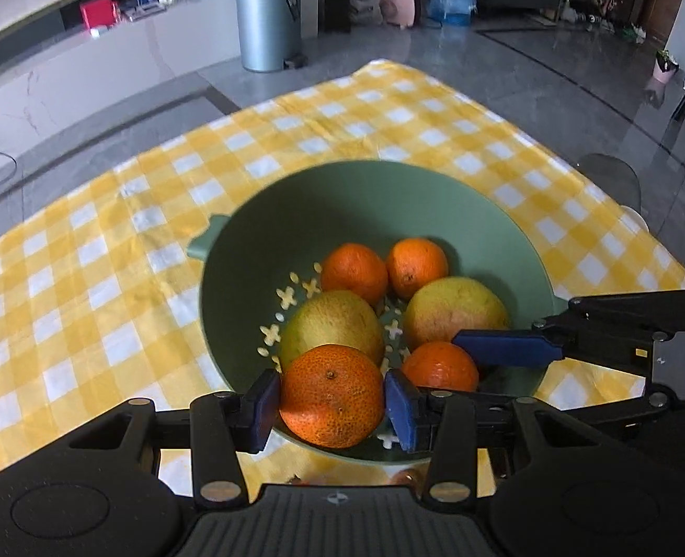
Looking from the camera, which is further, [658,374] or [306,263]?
[306,263]

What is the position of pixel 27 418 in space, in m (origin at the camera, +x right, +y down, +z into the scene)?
(-0.239, 0.105, 0.210)

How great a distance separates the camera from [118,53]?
1101mm

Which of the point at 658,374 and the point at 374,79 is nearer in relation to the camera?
the point at 658,374

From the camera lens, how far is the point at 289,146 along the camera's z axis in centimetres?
39.4

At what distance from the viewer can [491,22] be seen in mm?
2088

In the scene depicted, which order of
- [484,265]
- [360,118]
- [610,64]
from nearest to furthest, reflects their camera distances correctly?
[484,265] < [360,118] < [610,64]

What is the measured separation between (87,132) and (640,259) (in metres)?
1.565

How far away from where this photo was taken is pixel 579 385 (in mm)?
249

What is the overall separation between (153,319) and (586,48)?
3248mm

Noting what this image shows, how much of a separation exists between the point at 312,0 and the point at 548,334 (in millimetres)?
1793

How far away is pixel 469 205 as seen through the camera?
25.2cm

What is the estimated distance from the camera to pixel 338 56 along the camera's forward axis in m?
1.469

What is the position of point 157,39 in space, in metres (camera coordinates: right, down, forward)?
(-0.700, -0.918, 1.165)

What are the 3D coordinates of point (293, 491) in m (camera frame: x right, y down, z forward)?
(-0.008, 0.037, 0.060)

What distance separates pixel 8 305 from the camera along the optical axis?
263mm

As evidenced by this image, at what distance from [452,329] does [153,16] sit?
1536 mm

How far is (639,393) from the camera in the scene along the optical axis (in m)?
0.239

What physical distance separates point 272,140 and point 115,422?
0.370 m

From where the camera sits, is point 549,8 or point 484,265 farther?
point 549,8

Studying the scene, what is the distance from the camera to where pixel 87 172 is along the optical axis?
0.994 metres

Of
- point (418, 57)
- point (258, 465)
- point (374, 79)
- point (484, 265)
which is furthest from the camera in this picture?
point (418, 57)

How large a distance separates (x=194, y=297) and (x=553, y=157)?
43.3 centimetres
